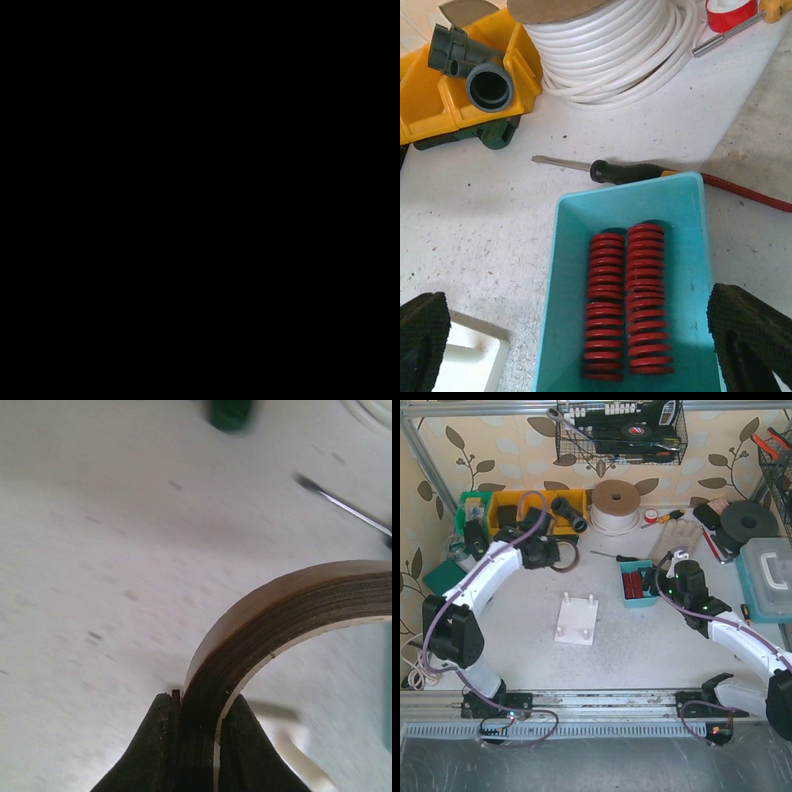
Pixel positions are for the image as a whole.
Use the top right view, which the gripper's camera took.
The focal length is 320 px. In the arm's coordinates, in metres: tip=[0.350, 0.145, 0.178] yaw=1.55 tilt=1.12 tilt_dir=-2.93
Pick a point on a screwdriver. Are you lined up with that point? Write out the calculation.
Screwdriver: at (628, 170)
Where the gripper would land, going straight down: (678, 363)
Offset right in the image ~ -0.013 m
Offset up in the image ~ 0.158 m
Image right, in the arm's axes = (cos(yaw), sin(yaw)) = (cos(1.55), sin(1.55)) = (0.021, 1.000)
Image up, in the arm's axes = (-sin(yaw), cos(yaw)) = (-1.000, 0.021)
Move = offset right * image right + offset up * image up = -0.013 * (0.021, 1.000) + 0.158 * (-1.000, 0.021) = (-0.158, -0.010) m
Target = tip + move = (0.350, 0.145) + (-0.158, -0.010) = (0.192, 0.135) m
Distance to move = sqrt((-0.158)**2 + (-0.010)**2) = 0.158 m
Lined up (within 0.02 m)? 0.158 >= 0.02, so no
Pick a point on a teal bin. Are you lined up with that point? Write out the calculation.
Teal bin: at (694, 246)
Where the gripper would land, going straight down: (678, 363)
Offset right in the image ~ 0.027 m
Offset up in the image ~ 0.083 m
Image right, in the arm's axes = (cos(yaw), sin(yaw)) = (cos(1.55), sin(1.55)) = (0.021, 1.000)
Image up, in the arm's axes = (-sin(yaw), cos(yaw)) = (-1.000, 0.021)
Move = offset right * image right + offset up * image up = 0.027 * (0.021, 1.000) + 0.083 * (-1.000, 0.021) = (-0.082, 0.029) m
Target = tip + move = (0.350, 0.145) + (-0.082, 0.029) = (0.268, 0.174) m
Distance to move = sqrt((-0.082)**2 + 0.029**2) = 0.087 m
Lined up (within 0.02 m)? 0.087 >= 0.02, so no
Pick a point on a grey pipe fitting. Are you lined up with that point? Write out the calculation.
Grey pipe fitting: at (478, 77)
Where the gripper would land, going straight down: (678, 363)
Offset right in the image ~ -0.165 m
Offset up in the image ~ 0.308 m
Image right, in the arm's axes = (cos(yaw), sin(yaw)) = (cos(1.55), sin(1.55)) = (0.021, 1.000)
Image up, in the arm's axes = (-sin(yaw), cos(yaw)) = (-1.000, 0.021)
Move = offset right * image right + offset up * image up = -0.165 * (0.021, 1.000) + 0.308 * (-1.000, 0.021) = (-0.311, -0.159) m
Target = tip + move = (0.350, 0.145) + (-0.311, -0.159) = (0.039, -0.014) m
Distance to move = sqrt((-0.311)**2 + (-0.159)**2) = 0.349 m
Lined up (within 0.02 m)? 0.349 >= 0.02, so no
